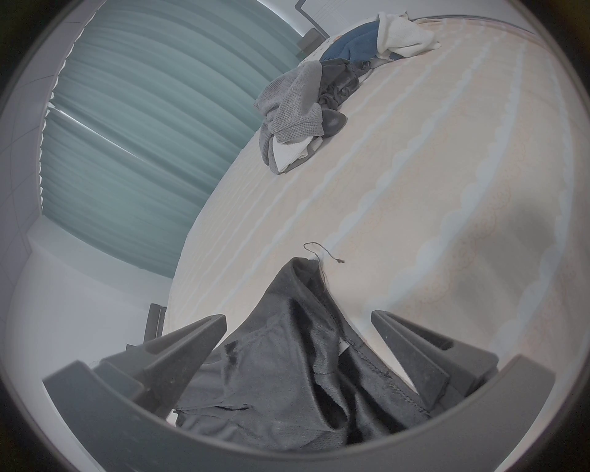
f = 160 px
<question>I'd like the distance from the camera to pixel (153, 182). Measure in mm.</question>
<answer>About 1204 mm</answer>
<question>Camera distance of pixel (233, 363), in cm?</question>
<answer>About 16.0 cm</answer>
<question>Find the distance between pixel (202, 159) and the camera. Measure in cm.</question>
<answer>About 124.8 cm</answer>
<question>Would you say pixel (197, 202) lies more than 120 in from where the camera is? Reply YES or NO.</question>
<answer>NO</answer>
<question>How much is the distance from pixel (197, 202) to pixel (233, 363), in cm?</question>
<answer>About 171.3 cm</answer>
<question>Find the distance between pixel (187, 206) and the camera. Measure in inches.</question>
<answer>About 58.4 in</answer>
